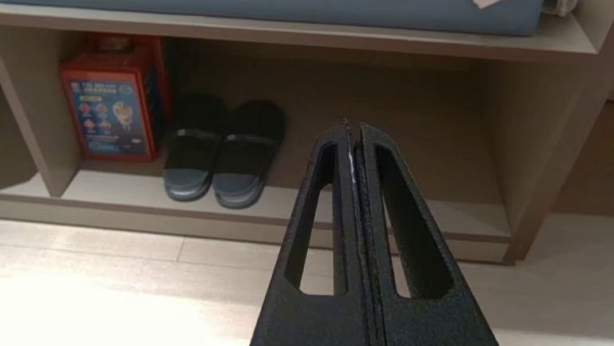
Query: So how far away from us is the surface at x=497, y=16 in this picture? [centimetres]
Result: 63.2cm
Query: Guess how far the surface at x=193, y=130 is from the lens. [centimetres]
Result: 97.8cm
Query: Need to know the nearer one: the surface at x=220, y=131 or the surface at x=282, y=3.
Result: the surface at x=282, y=3
